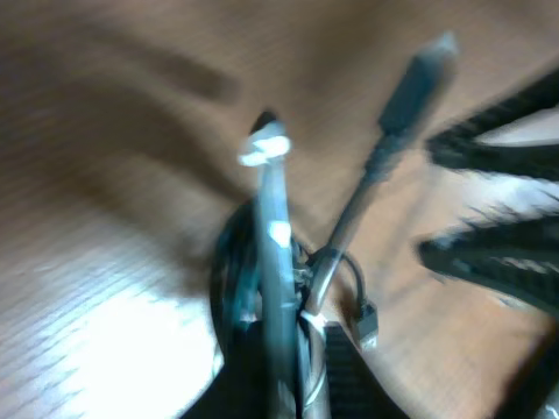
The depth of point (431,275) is 25 cm.
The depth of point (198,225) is 18 cm.
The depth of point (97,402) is 17 cm.
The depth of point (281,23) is 19 cm.
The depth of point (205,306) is 18 cm.
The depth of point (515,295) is 12 cm.
